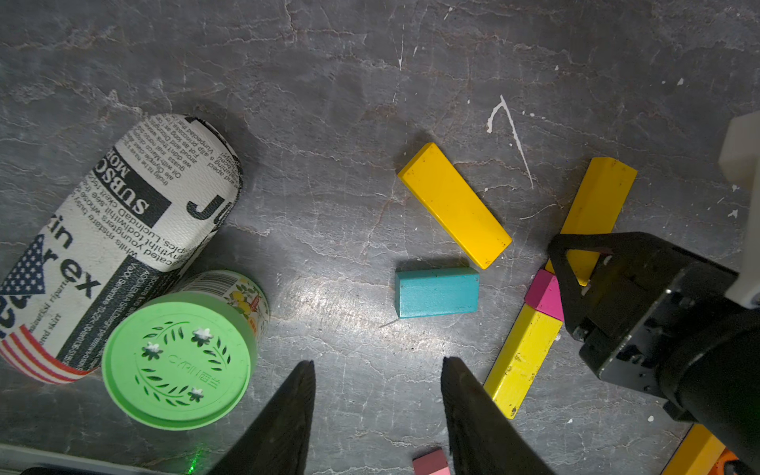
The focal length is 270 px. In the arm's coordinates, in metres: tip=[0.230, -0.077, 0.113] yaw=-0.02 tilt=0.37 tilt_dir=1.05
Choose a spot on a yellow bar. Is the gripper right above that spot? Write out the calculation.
Yellow bar: pixel (695, 460)
Where the gripper would land: (353, 279)
Offset right in the image ≈ 0.348 m
Offset up in the image ≈ -0.201 m
Image right, in the arm's axes = (cos(yaw), sin(yaw)) = (cos(-0.02), sin(-0.02)) = (1.000, -0.020)
Image up, in the arm's axes = (-sin(yaw), cos(yaw)) = (0.020, 1.000)
Move = offset right · image right + offset up · image up = 0.348 · (1.000, -0.020) + (-0.201) · (0.020, 1.000) = (0.344, -0.208) m
Target = tip + move = (0.230, -0.077) + (0.344, -0.208) = (0.574, -0.285) m
Distance to move = √(0.344² + (-0.208)²) = 0.402 m
Lined up (within 0.02 m)? 0.402 ≥ 0.02, so no
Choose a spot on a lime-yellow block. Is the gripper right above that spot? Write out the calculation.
Lime-yellow block: pixel (431, 177)
Where the gripper would land: (353, 279)
Offset right in the image ≈ 0.053 m
Offset up in the image ≈ 0.069 m
Image right, in the arm's axes = (cos(yaw), sin(yaw)) = (cos(-0.02), sin(-0.02)) = (1.000, -0.020)
Image up, in the arm's axes = (-sin(yaw), cos(yaw)) = (0.020, 1.000)
Move = offset right · image right + offset up · image up = 0.053 · (1.000, -0.020) + 0.069 · (0.020, 1.000) = (0.054, 0.068) m
Target = tip + move = (0.230, -0.077) + (0.054, 0.068) = (0.284, -0.009) m
Distance to move = √(0.054² + 0.068²) = 0.087 m
Lined up (within 0.02 m)? 0.087 ≥ 0.02, so no
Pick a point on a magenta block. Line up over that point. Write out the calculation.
Magenta block: pixel (542, 297)
Where the gripper would land: (353, 279)
Offset right in the image ≈ 0.145 m
Offset up in the image ≈ -0.018 m
Image right, in the arm's axes = (cos(yaw), sin(yaw)) = (cos(-0.02), sin(-0.02)) = (1.000, -0.020)
Image up, in the arm's axes = (-sin(yaw), cos(yaw)) = (0.020, 1.000)
Move = offset right · image right + offset up · image up = 0.145 · (1.000, -0.020) + (-0.018) · (0.020, 1.000) = (0.145, -0.021) m
Target = tip + move = (0.230, -0.077) + (0.145, -0.021) = (0.375, -0.098) m
Distance to move = √(0.145² + (-0.021)²) = 0.147 m
Lined up already (within 0.02 m)? 0.147 ≥ 0.02, so no
